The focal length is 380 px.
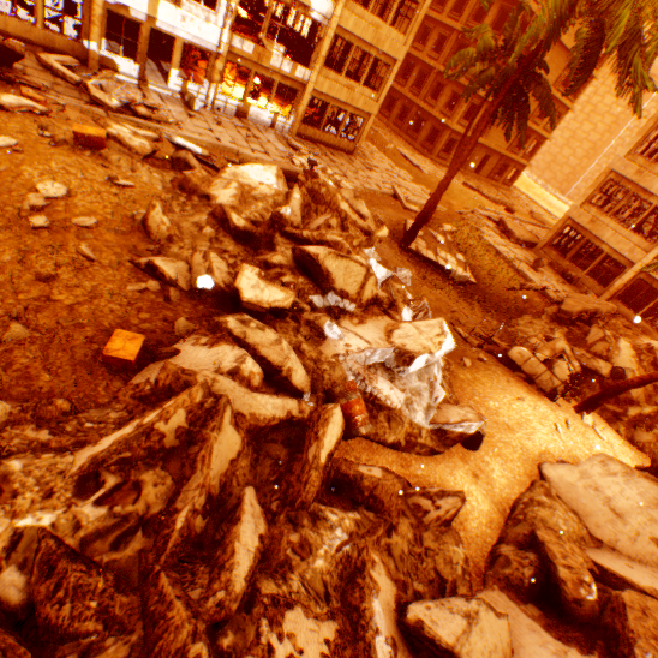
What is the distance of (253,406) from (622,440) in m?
14.1

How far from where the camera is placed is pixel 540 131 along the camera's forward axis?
41.5 meters

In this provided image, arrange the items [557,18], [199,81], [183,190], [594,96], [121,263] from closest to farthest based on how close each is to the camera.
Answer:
[121,263]
[183,190]
[557,18]
[199,81]
[594,96]

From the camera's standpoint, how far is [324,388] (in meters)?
6.77

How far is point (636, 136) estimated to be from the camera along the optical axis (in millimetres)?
20952

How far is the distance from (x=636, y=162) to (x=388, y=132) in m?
23.2

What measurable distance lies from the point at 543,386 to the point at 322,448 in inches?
375

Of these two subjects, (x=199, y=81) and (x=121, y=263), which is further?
(x=199, y=81)

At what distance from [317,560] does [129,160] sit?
35.5ft

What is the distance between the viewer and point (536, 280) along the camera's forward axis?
66.8ft

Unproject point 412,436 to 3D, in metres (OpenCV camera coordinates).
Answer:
(1.55, 2.01, 7.09)

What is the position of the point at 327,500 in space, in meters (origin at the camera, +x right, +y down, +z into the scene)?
(-0.03, 2.34, 5.17)

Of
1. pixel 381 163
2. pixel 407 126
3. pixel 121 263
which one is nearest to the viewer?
pixel 121 263

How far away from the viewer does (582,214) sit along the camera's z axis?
75.2ft

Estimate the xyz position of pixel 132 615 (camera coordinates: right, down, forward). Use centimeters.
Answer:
(-151, 221, 287)

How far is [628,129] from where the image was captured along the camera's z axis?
5769cm

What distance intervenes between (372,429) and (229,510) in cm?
279

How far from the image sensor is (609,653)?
505 centimetres

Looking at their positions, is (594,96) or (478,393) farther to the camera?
(594,96)

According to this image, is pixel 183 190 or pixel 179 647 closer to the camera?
pixel 179 647

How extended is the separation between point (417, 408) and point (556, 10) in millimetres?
12869

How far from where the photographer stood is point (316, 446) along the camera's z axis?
483cm

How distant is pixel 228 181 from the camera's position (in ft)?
35.1
